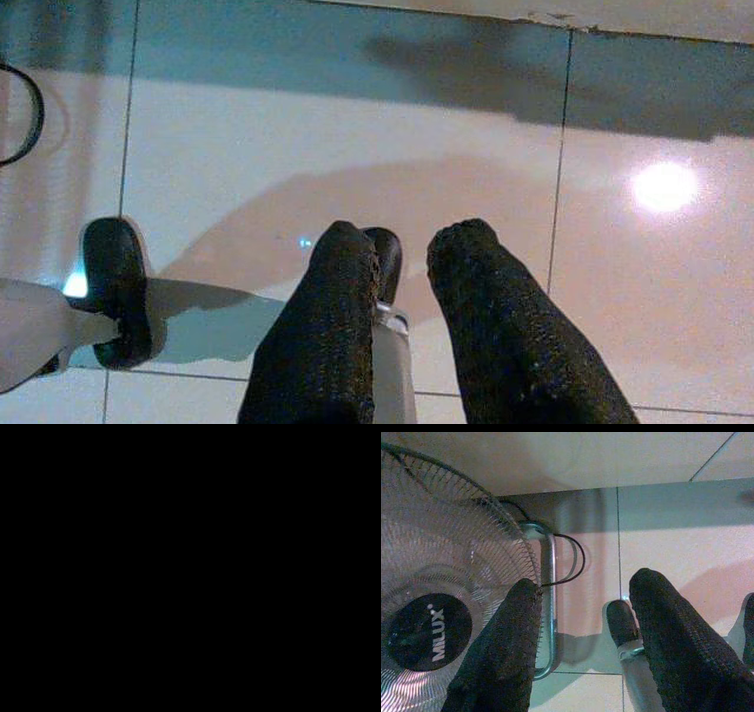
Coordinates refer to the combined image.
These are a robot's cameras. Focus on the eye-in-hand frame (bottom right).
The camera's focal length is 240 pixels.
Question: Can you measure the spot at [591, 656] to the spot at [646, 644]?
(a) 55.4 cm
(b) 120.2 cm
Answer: (a)

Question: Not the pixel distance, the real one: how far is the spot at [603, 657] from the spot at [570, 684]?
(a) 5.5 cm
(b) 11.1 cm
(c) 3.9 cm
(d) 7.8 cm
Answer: (b)

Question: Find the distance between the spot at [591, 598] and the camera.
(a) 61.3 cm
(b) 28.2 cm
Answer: (a)

